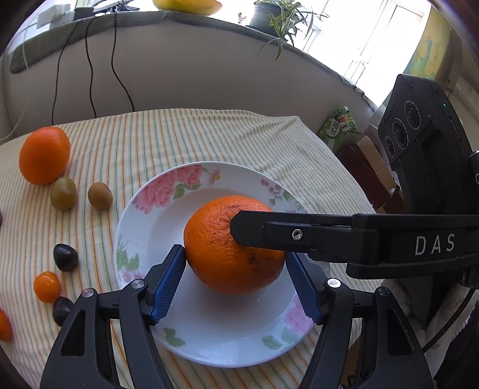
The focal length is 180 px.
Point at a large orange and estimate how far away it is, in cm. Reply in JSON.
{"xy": [227, 248], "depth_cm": 9.8}
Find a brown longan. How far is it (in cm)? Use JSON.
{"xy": [100, 195], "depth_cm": 13.3}
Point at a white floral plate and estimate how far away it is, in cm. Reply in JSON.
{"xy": [210, 338], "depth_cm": 9.3}
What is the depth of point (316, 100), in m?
0.585
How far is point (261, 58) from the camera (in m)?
0.391
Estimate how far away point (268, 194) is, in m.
0.189
